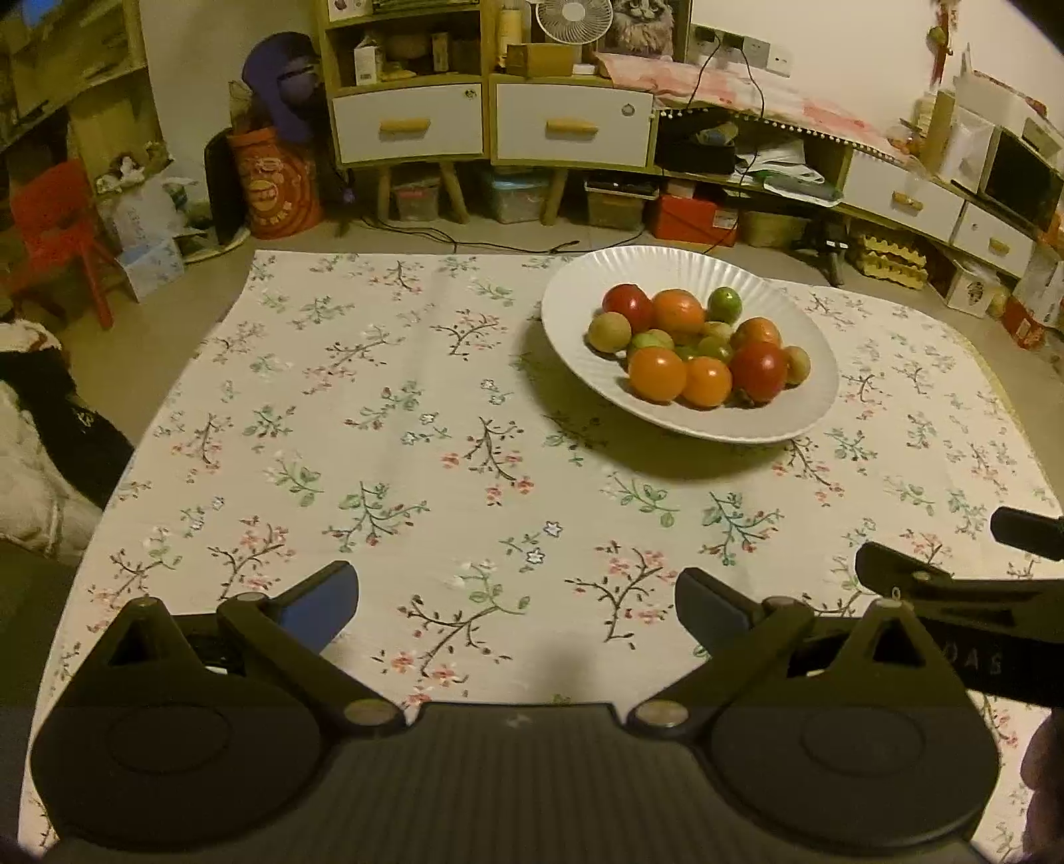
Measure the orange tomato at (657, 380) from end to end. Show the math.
Real span ~ 3.1 cm
Endpoints: (657, 347), (657, 401)
Apparent span = 401 - 347 = 54 px
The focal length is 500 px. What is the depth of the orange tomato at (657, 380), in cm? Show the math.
Distance = focal length * real span / apparent span = 500 * 3.1 / 54 = 28.7 cm
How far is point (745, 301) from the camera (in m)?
0.351
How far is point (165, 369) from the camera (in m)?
0.870
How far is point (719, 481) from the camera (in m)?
0.272
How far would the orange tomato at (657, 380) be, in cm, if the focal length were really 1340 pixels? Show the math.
Distance = focal length * real span / apparent span = 1340 * 3.1 / 54 = 76.9 cm
